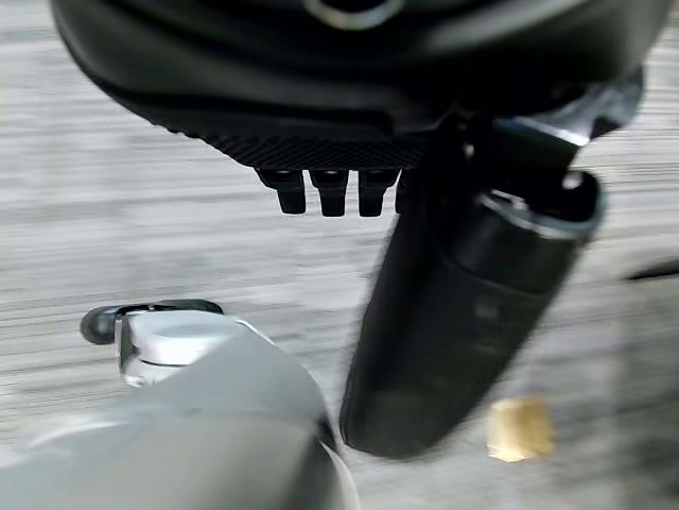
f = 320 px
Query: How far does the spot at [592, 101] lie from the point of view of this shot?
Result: roughly 1.9 in
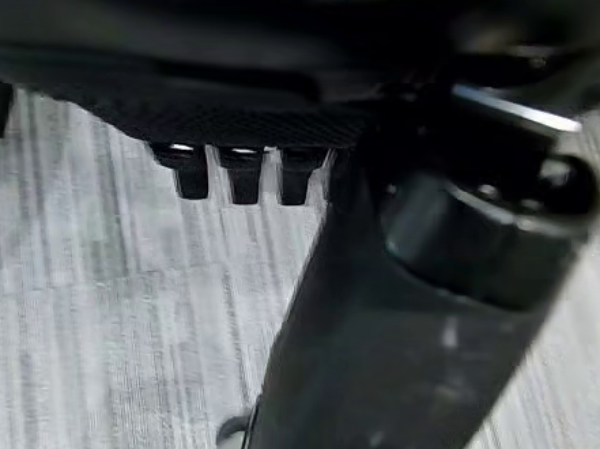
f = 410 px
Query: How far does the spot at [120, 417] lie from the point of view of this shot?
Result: roughly 22.2 in
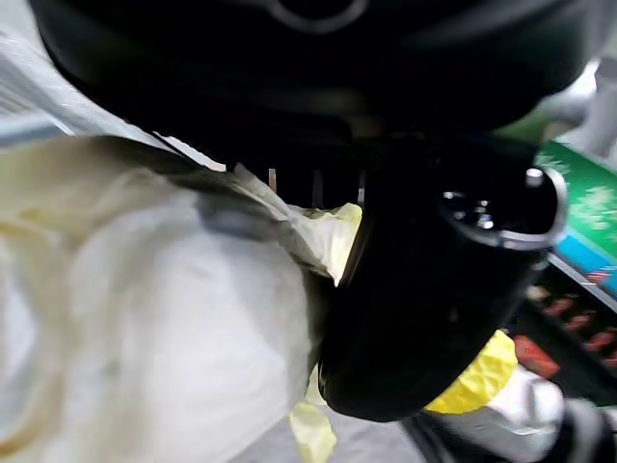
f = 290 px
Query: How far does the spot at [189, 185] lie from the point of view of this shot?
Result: roughly 3.1 in
